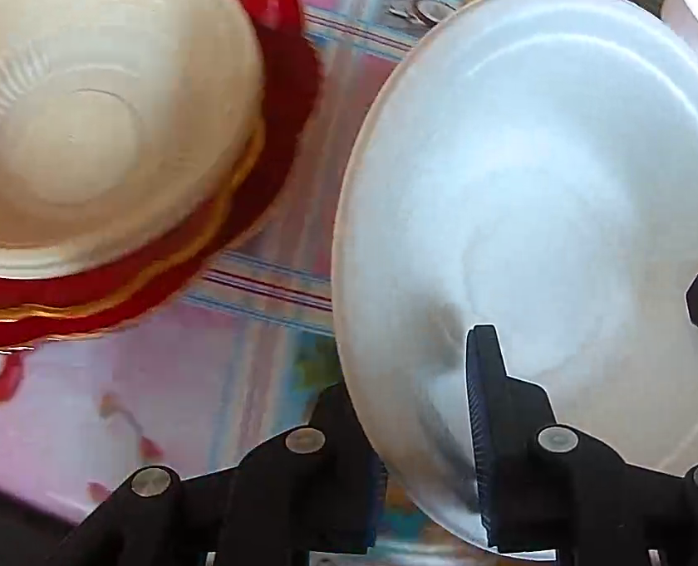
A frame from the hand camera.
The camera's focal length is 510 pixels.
### How far is the spot at (294, 252) from me, looking through this camera in centimeters? Number only.
19.7

### Calculate the distance from the spot at (33, 265) to the spot at (215, 69). Measure in centimeters. Number only.
9.2

### I'd like to know the distance between the spot at (294, 252) and the spot at (260, 173). Measure in centimeters. Number only.
4.3

